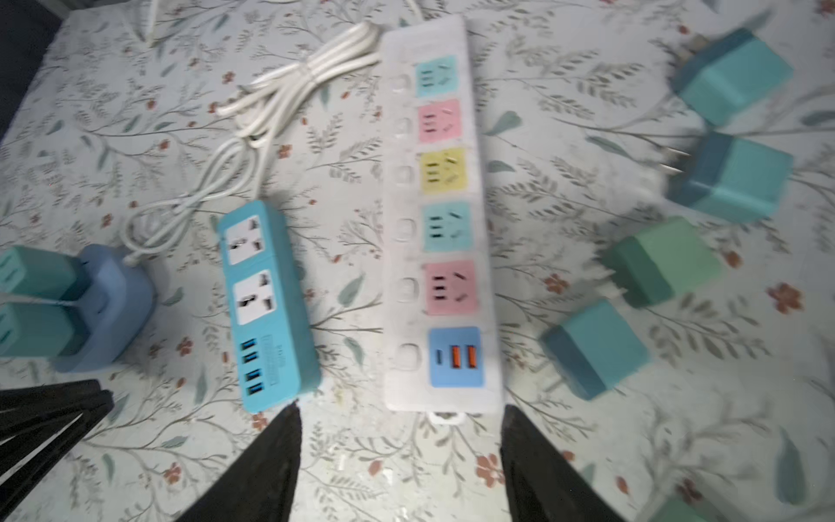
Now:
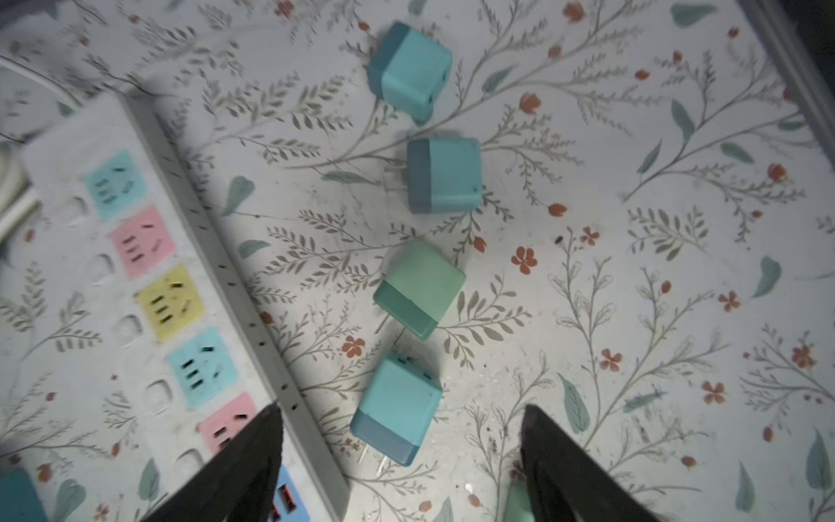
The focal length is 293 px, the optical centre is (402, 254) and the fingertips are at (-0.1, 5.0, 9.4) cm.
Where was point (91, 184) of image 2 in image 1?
[420, 70]
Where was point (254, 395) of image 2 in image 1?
[478, 267]
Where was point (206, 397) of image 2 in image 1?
[439, 248]
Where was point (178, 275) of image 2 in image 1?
[455, 154]
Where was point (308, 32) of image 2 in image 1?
[623, 21]
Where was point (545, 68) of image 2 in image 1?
out of view
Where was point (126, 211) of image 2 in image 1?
[436, 96]
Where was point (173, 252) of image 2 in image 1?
[458, 137]
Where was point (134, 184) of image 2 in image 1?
[449, 81]
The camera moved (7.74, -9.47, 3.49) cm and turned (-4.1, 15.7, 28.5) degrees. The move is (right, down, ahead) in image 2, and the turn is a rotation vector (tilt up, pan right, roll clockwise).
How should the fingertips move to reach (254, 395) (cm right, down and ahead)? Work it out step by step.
Match in image 1: (478, 267)
Lens distortion: small
Corrected for the turn = (478, 267) rotated by (4.1, -15.7, -28.5) degrees = (391, 229)
Parallax in y = 229 - 395 = -166 px
Pixels from centre = 229 - 254 = -25 px
Depth = (focal length × move down - pixels from centre × move ahead) / parallax = (293 × (-9.47) - (-25) × 3.49) / (-166) = (-2774.71 - (-87.25)) / (-166) = -2687.46 / (-166) = 16.2 cm
Right of the camera ≈ -8.2 cm
Down from the camera ≈ 7.3 cm
Offset = (right, down, depth) - fingertips = (-8.2, 7.3, 16.2) - (-0.1, 5.0, 9.4) = (-8.1, 2.3, 6.8) cm
Between the fingers? no
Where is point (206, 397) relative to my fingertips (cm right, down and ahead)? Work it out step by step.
Match in image 1: (439, 248)
Lens distortion: small
Corrected for the turn = (439, 248) rotated by (4.1, -15.7, -28.5) degrees = (349, 230)
Parallax in y = 230 - 397 = -167 px
Pixels from centre = 230 - 254 = -24 px
Depth = (focal length × move down - pixels from centre × move ahead) / parallax = (293 × (-9.47) - (-24) × 3.49) / (-167) = (-2774.71 - (-83.76)) / (-167) = -2690.95 / (-167) = 16.1 cm
Right of the camera ≈ -10.8 cm
Down from the camera ≈ 7.4 cm
Offset = (right, down, depth) - fingertips = (-10.8, 7.4, 16.1) - (-0.1, 5.0, 9.4) = (-10.7, 2.4, 6.7) cm
Between the fingers? no
